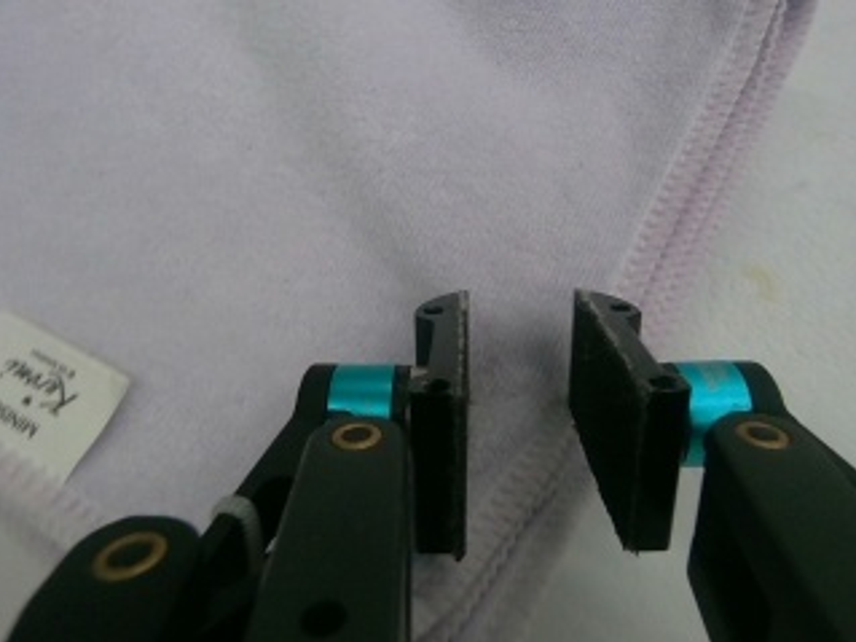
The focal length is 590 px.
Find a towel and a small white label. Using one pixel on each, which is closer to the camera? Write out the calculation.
Towel: pixel (226, 173), depth ≈ 16.4 cm
Small white label: pixel (25, 393), depth ≈ 13.3 cm
Depths: 13.3 < 16.4
Closer: small white label
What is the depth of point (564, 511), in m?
0.097
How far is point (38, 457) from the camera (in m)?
0.129
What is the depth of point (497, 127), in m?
0.163
